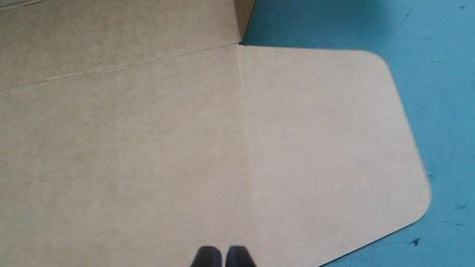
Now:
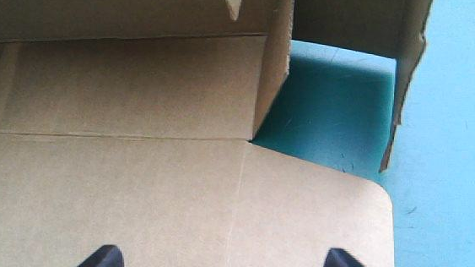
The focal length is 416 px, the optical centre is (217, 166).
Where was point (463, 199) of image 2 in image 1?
out of view
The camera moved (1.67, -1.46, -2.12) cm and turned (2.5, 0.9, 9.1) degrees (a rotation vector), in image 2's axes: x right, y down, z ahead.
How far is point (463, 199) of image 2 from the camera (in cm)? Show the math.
Match in image 1: out of view, so can't triangulate
Depth: about 25.3 cm
